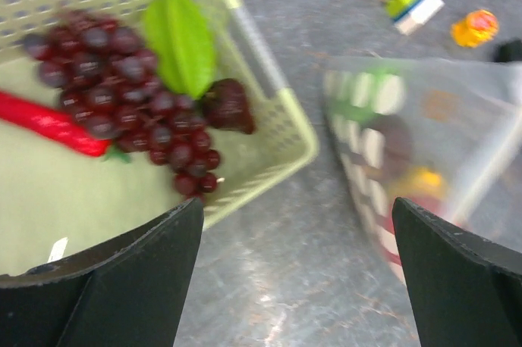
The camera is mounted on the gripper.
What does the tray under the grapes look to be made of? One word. Plastic
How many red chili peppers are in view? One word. One
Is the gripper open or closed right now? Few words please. It's open
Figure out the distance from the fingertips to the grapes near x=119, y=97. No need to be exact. 19 centimeters
